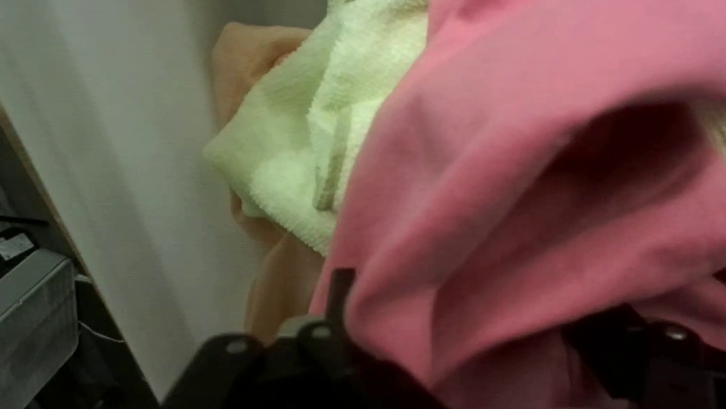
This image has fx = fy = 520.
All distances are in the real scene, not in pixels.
### If I drew a straight line from the spot at (81, 348) to the spot at (322, 17), how long would it be? Reply in plain English.
A string stretched from the spot at (81, 348) to the spot at (322, 17) would measure 243.9 cm.

### Looking at this photo, is the spot at (574, 303) or the spot at (138, 29) farther from where the picture was taken? Reply in plain English.
Of the pair the spot at (574, 303) and the spot at (138, 29), the one farther out is the spot at (138, 29).

### Tell me the depth offset from the spot at (621, 276) to the pale yellow towel at pixel (316, 123). Reply in plain English. Don't guess: give "absent" if it isn't shown.
The depth of the pale yellow towel at pixel (316, 123) exceeds that of the spot at (621, 276) by 7.1 cm.

### is there a peach cloth here
Return a boolean.
True

